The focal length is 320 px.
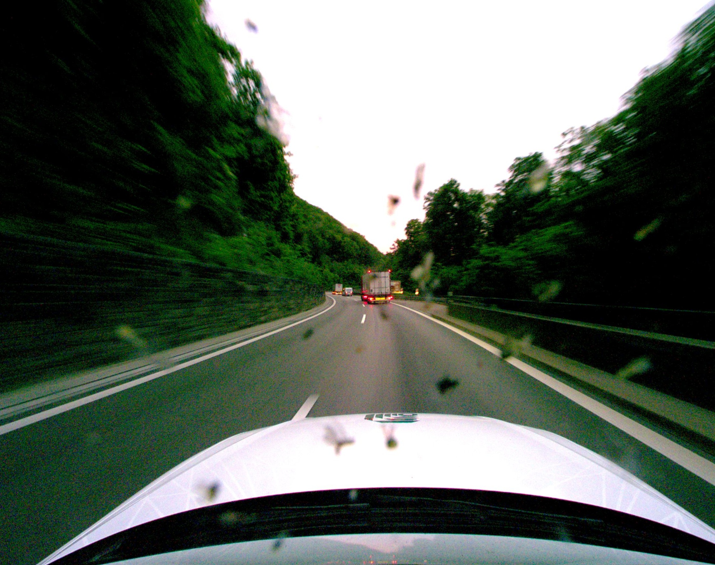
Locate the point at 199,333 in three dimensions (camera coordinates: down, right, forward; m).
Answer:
(1.65, -5.06, 11.07)

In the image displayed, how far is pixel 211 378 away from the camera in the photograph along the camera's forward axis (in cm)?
627

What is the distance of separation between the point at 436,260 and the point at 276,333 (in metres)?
58.8

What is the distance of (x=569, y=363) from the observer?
18.3 feet

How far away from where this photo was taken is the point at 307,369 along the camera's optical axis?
6.63 meters

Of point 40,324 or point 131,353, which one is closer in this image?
point 40,324

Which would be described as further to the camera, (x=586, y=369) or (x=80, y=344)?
(x=80, y=344)

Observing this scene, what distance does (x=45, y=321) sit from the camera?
6433 mm

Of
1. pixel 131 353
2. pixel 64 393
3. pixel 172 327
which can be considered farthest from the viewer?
pixel 172 327

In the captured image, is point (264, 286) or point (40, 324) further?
point (264, 286)

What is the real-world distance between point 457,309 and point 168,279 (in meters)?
12.0

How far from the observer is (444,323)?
14.4 metres

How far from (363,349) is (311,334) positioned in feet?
13.2

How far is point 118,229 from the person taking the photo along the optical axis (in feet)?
43.5

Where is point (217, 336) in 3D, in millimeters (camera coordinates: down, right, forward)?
(1937, -4941, 12237)

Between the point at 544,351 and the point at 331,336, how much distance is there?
22.2 feet

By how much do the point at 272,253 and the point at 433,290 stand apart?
97.6ft

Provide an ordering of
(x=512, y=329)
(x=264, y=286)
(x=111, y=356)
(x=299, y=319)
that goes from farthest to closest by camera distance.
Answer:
(x=299, y=319)
(x=264, y=286)
(x=512, y=329)
(x=111, y=356)

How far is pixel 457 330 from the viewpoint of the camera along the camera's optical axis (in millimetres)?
11736

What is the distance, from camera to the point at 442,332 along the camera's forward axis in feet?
36.8

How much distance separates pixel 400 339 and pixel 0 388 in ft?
27.1

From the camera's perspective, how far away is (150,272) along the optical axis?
9.08 meters

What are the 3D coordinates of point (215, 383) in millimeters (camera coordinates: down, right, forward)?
(1765, -2466, 5962)
